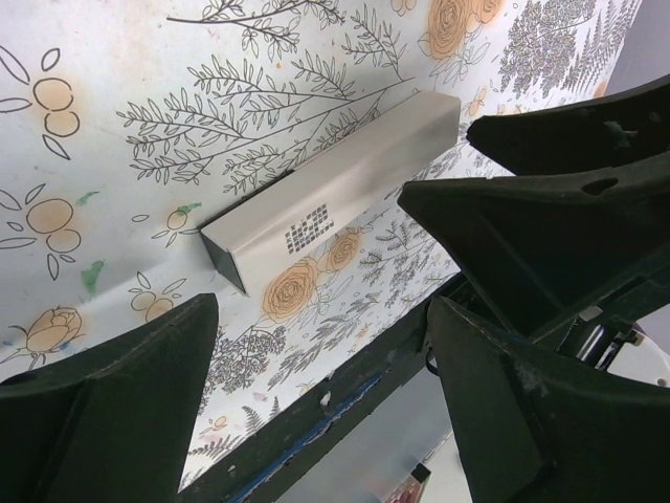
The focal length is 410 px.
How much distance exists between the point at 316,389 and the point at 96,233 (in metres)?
0.223

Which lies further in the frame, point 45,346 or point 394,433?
point 394,433

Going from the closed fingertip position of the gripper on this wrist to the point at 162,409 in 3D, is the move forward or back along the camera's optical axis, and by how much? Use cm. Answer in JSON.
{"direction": "back", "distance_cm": 4.8}

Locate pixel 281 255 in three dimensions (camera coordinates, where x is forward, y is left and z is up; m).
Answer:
(0.172, 0.019, 0.000)

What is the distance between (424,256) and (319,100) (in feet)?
0.625

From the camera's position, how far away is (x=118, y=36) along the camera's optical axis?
11.7cm

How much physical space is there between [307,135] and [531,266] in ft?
0.357

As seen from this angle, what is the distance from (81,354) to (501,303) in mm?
149

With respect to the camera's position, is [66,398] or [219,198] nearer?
[66,398]

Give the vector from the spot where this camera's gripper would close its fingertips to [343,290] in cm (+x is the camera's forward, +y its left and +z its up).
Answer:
(12.3, -1.3, -0.5)

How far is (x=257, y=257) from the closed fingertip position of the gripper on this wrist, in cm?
3.4

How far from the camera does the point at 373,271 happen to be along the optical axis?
290 mm

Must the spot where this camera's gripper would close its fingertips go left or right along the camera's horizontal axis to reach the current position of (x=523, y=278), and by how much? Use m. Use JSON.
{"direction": "right", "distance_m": 0.077}

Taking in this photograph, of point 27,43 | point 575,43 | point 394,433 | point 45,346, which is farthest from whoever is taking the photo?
point 394,433

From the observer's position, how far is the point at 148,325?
4.36 inches

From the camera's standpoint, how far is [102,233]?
0.141m

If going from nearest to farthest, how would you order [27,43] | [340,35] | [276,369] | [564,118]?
[27,43], [340,35], [564,118], [276,369]

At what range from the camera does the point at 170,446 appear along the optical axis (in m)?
0.107

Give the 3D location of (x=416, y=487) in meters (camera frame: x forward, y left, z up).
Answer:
(0.766, -0.168, -0.437)

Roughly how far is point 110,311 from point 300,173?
0.097 metres

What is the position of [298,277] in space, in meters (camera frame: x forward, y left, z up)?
(0.231, 0.016, -0.012)

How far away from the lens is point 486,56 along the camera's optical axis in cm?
26.3

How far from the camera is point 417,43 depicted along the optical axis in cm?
21.0

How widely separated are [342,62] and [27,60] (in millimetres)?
119

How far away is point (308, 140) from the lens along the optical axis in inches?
7.43

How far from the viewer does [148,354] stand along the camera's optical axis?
0.308 feet
